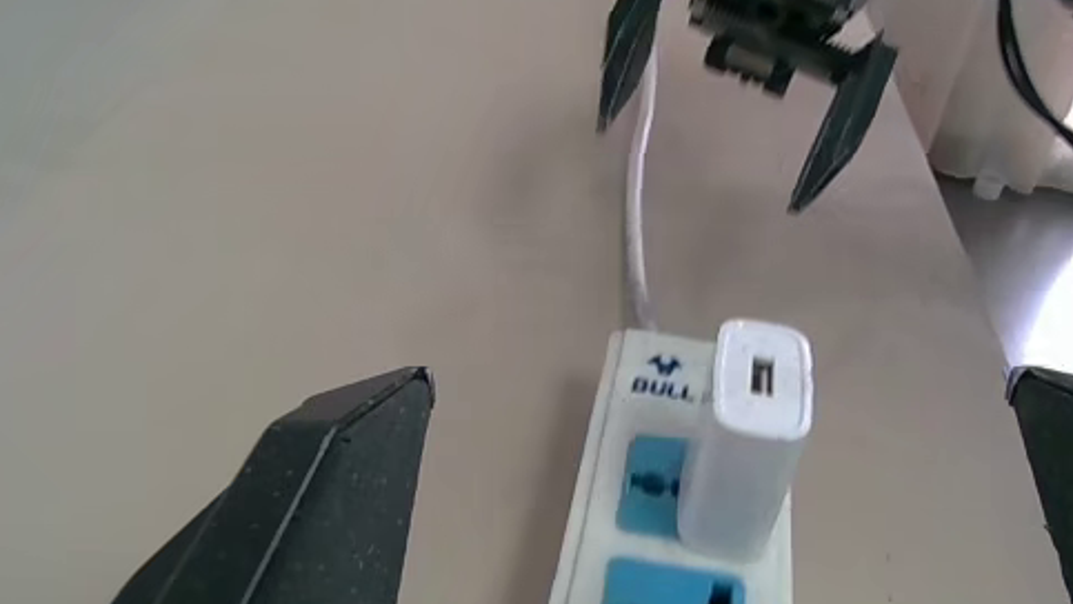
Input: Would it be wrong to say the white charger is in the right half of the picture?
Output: no
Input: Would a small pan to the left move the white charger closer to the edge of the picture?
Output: yes
